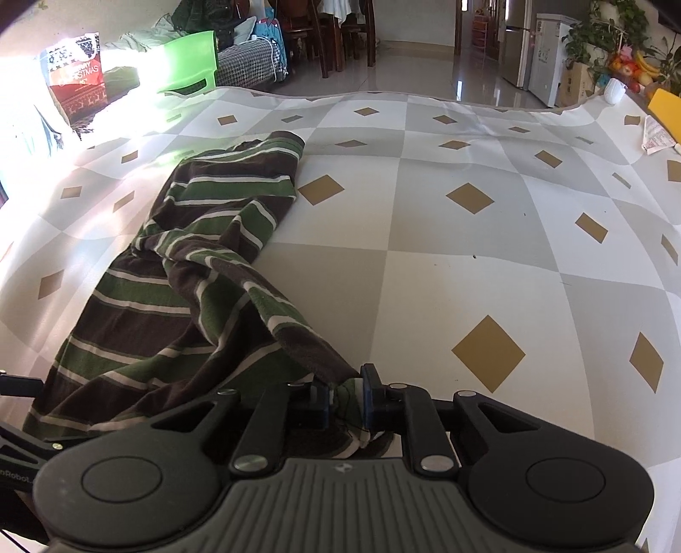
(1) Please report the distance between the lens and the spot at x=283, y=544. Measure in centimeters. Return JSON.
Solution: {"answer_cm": 3.7}
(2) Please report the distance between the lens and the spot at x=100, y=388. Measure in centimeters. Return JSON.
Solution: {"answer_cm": 18.5}
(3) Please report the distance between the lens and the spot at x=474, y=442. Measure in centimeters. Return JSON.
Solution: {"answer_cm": 6.8}
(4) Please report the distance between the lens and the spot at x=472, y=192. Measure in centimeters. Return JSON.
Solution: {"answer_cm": 32.4}
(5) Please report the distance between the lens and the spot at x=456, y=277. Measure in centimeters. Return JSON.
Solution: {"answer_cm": 25.0}
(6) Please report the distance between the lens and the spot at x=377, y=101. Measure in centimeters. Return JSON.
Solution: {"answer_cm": 64.5}
